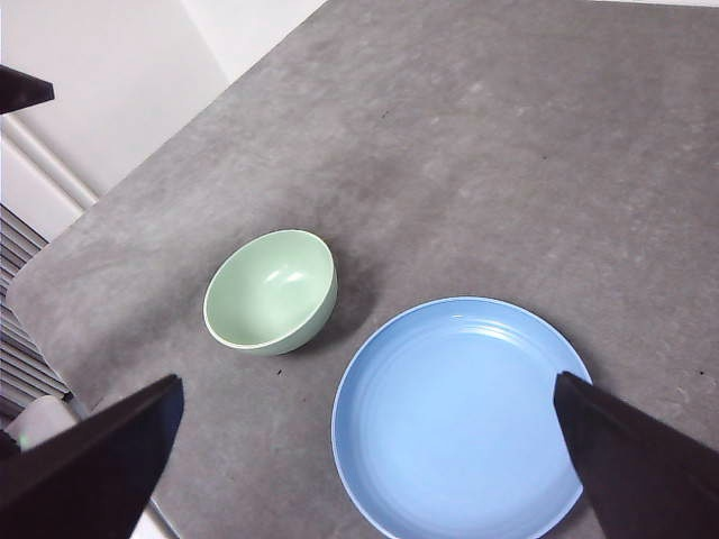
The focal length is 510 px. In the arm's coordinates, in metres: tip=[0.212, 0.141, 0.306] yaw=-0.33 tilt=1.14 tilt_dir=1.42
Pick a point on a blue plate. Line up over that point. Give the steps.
Blue plate: pixel (451, 449)
Spot straight below the gripper: below the image
Offset right in the image ≈ -0.032 m
Offset up in the image ≈ 0.097 m
Image right, in the arm's axes = (cos(yaw), sin(yaw)) = (cos(-0.33), sin(-0.33)) = (0.946, -0.324)
Image up, in the arm's axes = (-sin(yaw), cos(yaw)) = (0.324, 0.946)
Move = offset right × image right + offset up × image up = -0.032 × (0.946, -0.324) + 0.097 × (0.324, 0.946) = (0.001, 0.102) m
Goal = tip + move = (0.212, 0.141) + (0.001, 0.102) = (0.213, 0.243) m
Distance to move = √(0.001² + 0.102²) = 0.102 m
Lined up to begin with (within 0.02 m)? 0.102 ≥ 0.02, so no
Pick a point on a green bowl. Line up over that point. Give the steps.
Green bowl: pixel (271, 297)
Spot straight below the gripper: below the image
Offset right in the image ≈ -0.200 m
Offset up in the image ≈ 0.273 m
Image right, in the arm's axes = (cos(yaw), sin(yaw)) = (cos(-0.33), sin(-0.33)) = (0.946, -0.324)
Image up, in the arm's axes = (-sin(yaw), cos(yaw)) = (0.324, 0.946)
Move = offset right × image right + offset up × image up = -0.200 × (0.946, -0.324) + 0.273 × (0.324, 0.946) = (-0.101, 0.323) m
Goal = tip + move = (0.212, 0.141) + (-0.101, 0.323) = (0.111, 0.464) m
Distance to move = √((-0.101)² + 0.323²) = 0.338 m
Lined up to begin with (within 0.02 m)? 0.338 ≥ 0.02, so no
